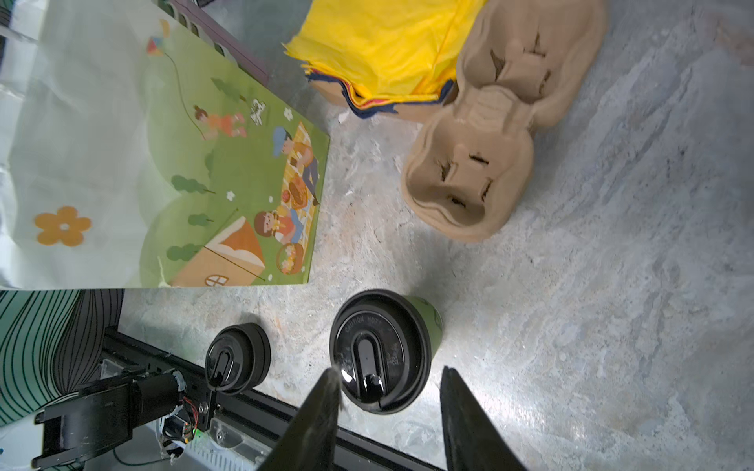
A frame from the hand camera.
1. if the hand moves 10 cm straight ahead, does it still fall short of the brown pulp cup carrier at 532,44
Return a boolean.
True
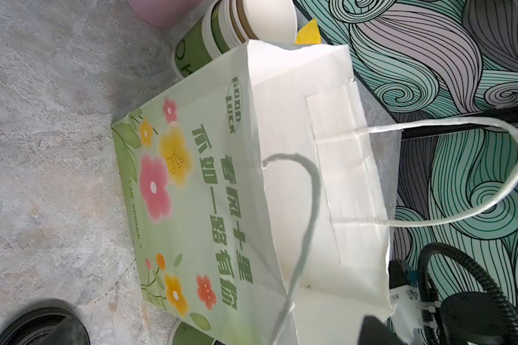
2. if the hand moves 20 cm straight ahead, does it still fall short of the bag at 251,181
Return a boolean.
False
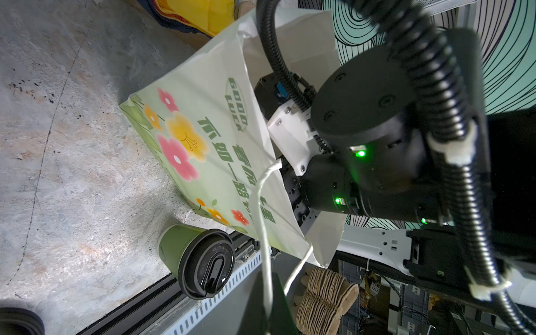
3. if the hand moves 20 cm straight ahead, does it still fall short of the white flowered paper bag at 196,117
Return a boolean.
False
